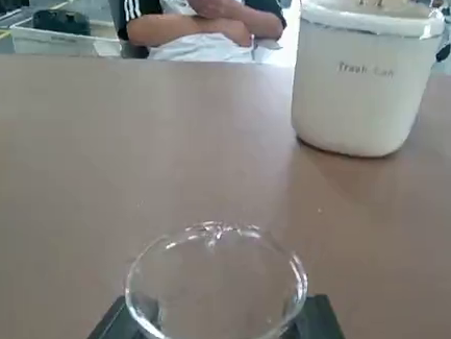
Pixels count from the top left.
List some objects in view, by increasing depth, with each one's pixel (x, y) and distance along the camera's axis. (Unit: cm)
1. white plastic box: [103, 42], 127.0 cm
2. black bag: [56, 21], 155.5 cm

